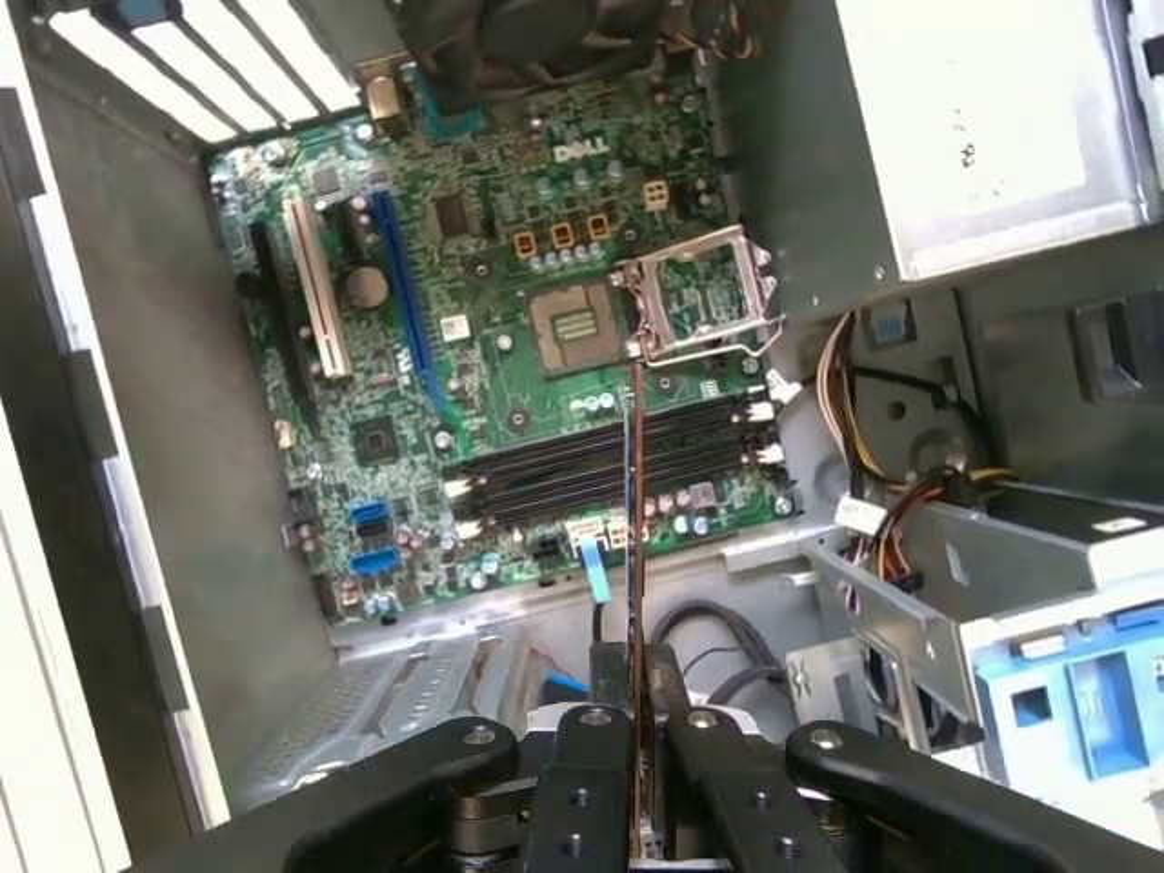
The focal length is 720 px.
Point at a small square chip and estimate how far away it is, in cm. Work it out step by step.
Pixel: (373, 437)
Edges: (370, 418), (379, 463)
Apparent span = √((379 - 370)² + (463 - 418)²) = 46 px
True span ≈ 2.3 cm
Distance from the camera = focal length × true span / apparent span = 720 × 2.3 / 46 = 36.0 cm
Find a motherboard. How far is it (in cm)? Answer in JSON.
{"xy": [446, 322], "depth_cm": 35.7}
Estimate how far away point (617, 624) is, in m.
0.366
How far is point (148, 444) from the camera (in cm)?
26.0
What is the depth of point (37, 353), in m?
0.202
